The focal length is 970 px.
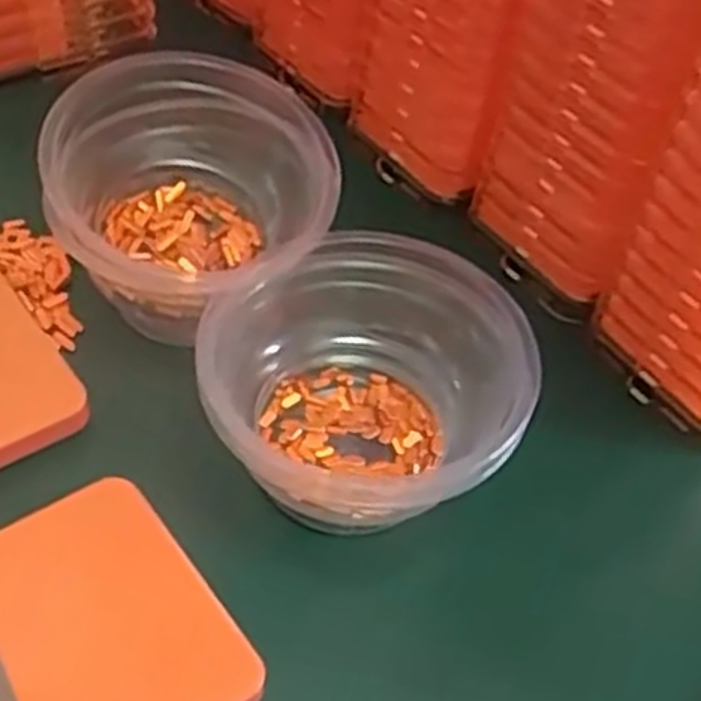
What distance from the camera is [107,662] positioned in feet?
0.953

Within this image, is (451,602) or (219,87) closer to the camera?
(219,87)

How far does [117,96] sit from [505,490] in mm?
238

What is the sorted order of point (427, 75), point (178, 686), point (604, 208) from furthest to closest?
point (427, 75) → point (604, 208) → point (178, 686)

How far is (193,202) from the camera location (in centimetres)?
42.8

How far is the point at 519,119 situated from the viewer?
1.367ft

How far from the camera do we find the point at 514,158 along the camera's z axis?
42.5 centimetres

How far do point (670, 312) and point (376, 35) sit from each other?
0.177 meters

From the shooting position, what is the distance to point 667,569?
425 millimetres

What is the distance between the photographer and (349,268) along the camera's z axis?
0.369 metres

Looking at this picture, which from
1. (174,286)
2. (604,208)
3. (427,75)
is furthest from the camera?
(427,75)

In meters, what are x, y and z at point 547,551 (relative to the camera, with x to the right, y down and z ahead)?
(0.089, 0.093, 0.449)

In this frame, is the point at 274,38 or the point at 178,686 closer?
the point at 178,686

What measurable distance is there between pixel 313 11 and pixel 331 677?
1.067ft

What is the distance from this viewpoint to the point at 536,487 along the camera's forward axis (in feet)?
1.445

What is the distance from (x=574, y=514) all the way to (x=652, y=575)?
0.136ft

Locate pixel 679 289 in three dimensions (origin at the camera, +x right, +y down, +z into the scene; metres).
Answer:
(0.116, -0.019, 0.374)

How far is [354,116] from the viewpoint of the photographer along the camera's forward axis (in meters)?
0.480

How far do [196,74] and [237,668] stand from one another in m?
0.236

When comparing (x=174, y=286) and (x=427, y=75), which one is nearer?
(x=174, y=286)

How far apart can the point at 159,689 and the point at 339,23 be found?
31.6 centimetres

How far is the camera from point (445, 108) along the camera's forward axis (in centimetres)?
44.2

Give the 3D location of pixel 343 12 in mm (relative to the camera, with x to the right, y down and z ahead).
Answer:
(-6, -147, 467)
